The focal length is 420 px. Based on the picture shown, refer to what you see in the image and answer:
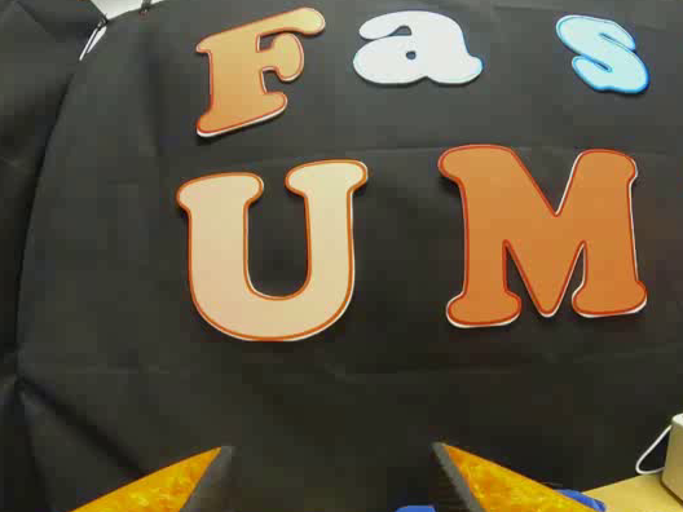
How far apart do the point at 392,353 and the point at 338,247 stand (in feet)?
0.680

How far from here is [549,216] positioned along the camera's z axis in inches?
23.86

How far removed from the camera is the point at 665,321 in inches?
21.68

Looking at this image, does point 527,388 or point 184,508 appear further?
point 527,388

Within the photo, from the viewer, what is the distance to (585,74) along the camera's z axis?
2.200 ft

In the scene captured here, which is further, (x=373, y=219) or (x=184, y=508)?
(x=373, y=219)

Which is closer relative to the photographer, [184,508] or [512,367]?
[184,508]

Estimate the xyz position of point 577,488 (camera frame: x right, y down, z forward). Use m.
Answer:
(0.443, 0.474, 0.556)

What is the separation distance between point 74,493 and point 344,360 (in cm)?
59.4

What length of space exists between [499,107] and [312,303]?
0.521 m

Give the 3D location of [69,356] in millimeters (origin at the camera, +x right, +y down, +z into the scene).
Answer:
(-479, 195, 596)

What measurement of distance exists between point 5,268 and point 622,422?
1.139 meters

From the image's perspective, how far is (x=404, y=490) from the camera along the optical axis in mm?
594

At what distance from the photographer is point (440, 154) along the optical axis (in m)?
0.661

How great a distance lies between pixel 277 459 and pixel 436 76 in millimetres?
838

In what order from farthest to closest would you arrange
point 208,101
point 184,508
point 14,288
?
point 208,101 > point 14,288 > point 184,508

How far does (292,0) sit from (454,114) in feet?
1.741

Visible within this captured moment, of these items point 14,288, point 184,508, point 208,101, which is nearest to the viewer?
point 184,508

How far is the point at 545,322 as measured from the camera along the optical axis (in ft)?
1.942

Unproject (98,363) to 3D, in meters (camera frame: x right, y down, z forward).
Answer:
(-0.425, 0.211, 0.614)

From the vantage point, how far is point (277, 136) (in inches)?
27.76

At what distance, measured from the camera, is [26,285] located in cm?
59.3

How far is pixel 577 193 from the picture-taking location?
0.606m
